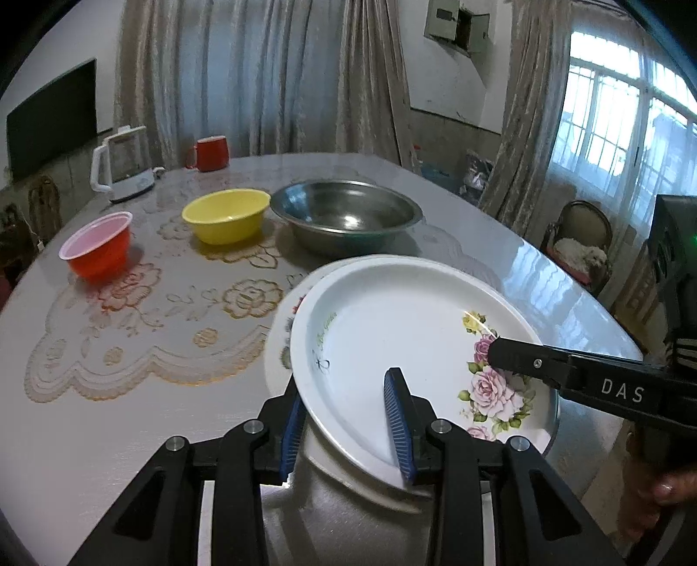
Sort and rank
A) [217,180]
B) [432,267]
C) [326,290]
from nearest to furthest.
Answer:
[326,290] < [432,267] < [217,180]

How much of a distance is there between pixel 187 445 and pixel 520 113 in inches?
106.25

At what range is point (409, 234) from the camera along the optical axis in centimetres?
36.4

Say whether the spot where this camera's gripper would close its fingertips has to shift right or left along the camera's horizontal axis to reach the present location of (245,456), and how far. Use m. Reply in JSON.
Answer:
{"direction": "left", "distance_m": 0.028}

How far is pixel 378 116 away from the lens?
4.866 feet

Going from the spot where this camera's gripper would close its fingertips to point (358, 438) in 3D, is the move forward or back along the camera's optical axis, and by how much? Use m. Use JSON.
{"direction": "back", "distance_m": 0.028}

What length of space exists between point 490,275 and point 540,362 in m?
0.23

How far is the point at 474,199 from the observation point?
230.1 centimetres

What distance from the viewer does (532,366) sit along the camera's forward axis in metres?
0.11

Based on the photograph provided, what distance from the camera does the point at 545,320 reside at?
25.5 centimetres

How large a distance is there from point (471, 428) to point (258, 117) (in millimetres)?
1945

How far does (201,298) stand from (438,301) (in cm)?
20.7

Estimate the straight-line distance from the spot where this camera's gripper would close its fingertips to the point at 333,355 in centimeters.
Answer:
1.2

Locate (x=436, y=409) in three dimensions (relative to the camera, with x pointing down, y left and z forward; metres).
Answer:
(0.056, -0.048, 0.129)

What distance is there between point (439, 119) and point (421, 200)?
7.373 ft

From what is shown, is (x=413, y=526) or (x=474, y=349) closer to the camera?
(x=413, y=526)

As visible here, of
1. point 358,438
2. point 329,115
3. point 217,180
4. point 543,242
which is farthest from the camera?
point 329,115

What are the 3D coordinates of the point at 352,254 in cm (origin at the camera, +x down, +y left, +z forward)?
(-5.1, -0.6, 27.7)

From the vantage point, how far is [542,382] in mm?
123

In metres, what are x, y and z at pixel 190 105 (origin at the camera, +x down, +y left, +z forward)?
(-1.264, 0.996, 1.128)

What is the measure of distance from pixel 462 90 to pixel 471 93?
0.13 metres

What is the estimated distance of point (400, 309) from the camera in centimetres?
17.4

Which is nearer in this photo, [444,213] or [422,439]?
[422,439]

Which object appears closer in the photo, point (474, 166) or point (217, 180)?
point (217, 180)

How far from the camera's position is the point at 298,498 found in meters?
0.12

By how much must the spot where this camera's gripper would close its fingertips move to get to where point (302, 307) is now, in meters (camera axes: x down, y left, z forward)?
(-0.033, 0.022, 0.003)

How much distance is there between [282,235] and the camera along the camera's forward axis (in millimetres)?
329
